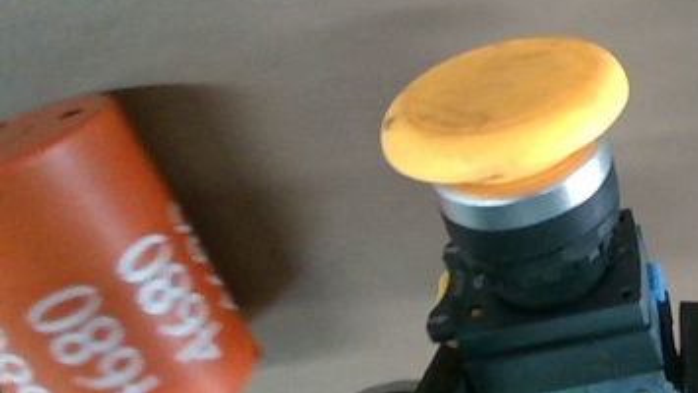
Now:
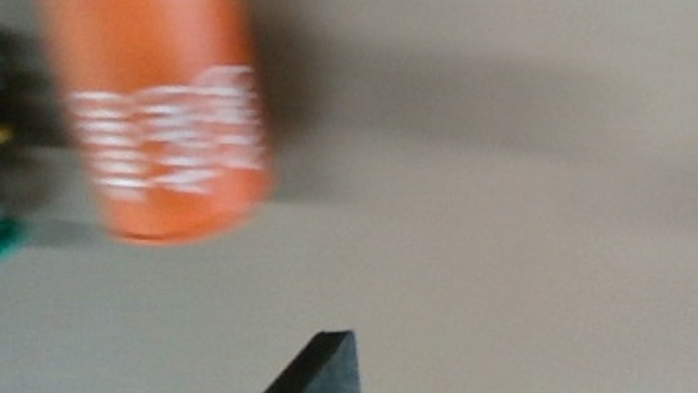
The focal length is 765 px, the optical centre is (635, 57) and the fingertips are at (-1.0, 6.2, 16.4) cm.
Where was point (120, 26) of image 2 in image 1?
out of view
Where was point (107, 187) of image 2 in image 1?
out of view
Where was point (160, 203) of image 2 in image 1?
out of view
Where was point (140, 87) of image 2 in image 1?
[26, 304]
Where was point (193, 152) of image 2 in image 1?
[121, 365]
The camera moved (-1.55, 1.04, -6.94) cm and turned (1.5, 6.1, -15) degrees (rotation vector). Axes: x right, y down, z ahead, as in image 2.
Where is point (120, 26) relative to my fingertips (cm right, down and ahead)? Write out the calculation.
In image 1: out of view, so can't triangulate
Depth by eye ≈ 20.6 cm
Right of the camera = (x - centre x) · depth / focal length = (120 - 635) · 20.6 / 765 = -13.9 cm
Down from the camera = (y - centre y) · depth / focal length = (26 - 57) · 20.6 / 765 = -0.8 cm
From the fingertips = (right, down, depth) - fingertips = (-13.9, -0.8, 20.6) - (-1.0, 6.2, 16.4) = (-12.9, -7.0, 4.2) cm
Is that point where the fingertips would close? no
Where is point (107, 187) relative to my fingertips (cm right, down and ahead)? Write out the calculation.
In image 1: out of view, so can't triangulate
Depth by eye ≈ 22.4 cm
Right of the camera ≈ -15.7 cm
Down from the camera ≈ 3.9 cm
From the fingertips = (right, down, depth) - fingertips = (-15.7, 3.9, 22.4) - (-1.0, 6.2, 16.4) = (-14.7, -2.3, 6.0) cm
Is that point where the fingertips would close? no
